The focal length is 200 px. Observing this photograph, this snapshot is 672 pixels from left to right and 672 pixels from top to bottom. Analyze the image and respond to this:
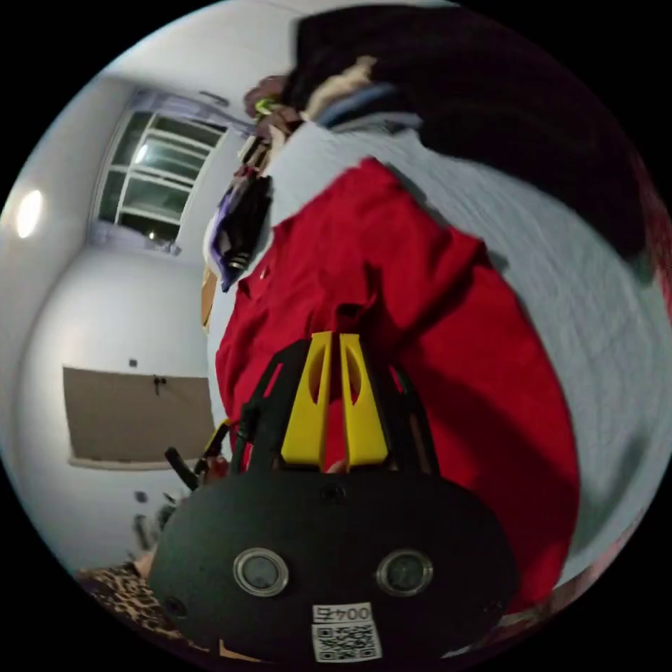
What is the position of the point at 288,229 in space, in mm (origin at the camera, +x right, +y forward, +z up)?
(-85, 321, 190)

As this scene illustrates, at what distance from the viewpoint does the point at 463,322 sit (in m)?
0.134

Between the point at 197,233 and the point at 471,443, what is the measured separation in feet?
12.092

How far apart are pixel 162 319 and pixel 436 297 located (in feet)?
9.540

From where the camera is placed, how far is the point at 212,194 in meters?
2.055

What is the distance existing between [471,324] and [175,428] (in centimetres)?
203.0

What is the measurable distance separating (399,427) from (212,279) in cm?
227.0

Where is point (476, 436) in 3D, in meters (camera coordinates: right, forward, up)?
(0.107, 0.116, -0.076)

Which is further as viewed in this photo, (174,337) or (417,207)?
(174,337)

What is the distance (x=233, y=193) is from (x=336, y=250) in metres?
0.451

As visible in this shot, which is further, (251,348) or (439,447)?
(251,348)

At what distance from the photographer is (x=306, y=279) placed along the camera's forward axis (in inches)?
10.42

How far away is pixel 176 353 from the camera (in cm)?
189.6

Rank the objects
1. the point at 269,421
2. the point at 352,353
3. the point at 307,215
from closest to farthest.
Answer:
1. the point at 269,421
2. the point at 352,353
3. the point at 307,215

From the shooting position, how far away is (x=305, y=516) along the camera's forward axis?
3.7 cm

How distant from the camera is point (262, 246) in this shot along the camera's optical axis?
42.8 cm

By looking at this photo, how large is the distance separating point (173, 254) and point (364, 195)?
370.9 cm

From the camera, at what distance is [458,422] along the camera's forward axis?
0.128 meters

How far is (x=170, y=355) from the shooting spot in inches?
72.26

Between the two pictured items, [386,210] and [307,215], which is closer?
[386,210]

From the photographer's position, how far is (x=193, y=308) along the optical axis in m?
2.325

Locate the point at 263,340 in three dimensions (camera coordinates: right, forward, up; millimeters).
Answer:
(-118, 311, -7)

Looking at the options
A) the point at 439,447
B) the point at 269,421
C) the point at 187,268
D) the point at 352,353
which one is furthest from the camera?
the point at 187,268
